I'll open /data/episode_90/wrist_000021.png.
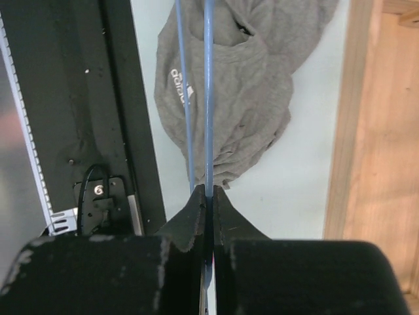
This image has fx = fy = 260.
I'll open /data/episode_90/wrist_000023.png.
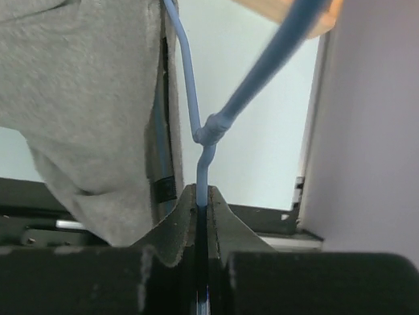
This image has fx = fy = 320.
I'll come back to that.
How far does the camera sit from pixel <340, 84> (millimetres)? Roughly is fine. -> Approximately 478 millimetres
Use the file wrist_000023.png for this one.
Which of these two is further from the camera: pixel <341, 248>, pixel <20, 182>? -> Pixel <341, 248>
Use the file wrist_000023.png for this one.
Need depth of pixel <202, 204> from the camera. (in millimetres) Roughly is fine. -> Approximately 114 millimetres
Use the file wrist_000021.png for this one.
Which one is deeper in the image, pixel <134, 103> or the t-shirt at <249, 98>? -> Pixel <134, 103>
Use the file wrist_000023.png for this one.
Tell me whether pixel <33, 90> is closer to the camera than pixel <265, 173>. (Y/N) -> Y
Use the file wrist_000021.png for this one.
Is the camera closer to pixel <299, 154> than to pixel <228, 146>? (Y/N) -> N
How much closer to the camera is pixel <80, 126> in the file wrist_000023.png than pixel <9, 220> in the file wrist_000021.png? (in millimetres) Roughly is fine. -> 76 millimetres
